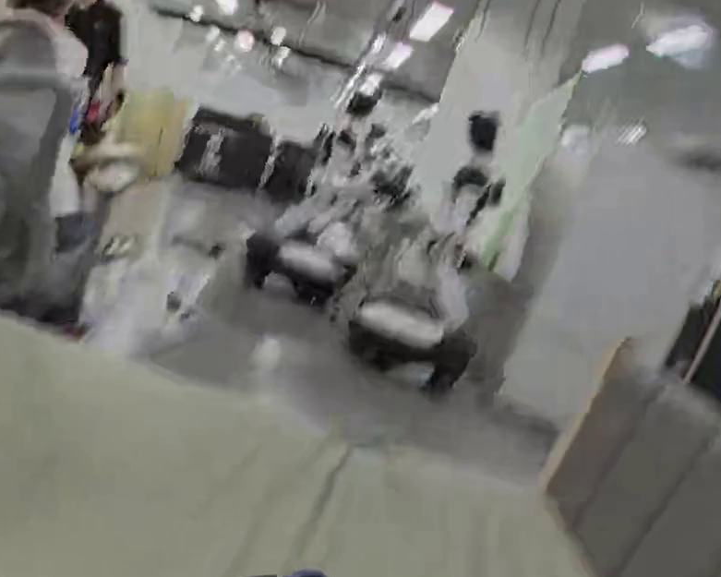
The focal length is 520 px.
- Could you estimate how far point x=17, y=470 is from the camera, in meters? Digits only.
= 0.50
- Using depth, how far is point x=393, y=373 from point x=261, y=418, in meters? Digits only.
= 2.01
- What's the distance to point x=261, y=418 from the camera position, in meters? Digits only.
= 0.89
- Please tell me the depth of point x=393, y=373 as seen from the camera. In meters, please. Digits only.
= 2.85
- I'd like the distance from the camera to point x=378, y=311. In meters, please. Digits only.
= 2.89
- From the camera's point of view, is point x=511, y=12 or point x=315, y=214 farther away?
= point x=511, y=12
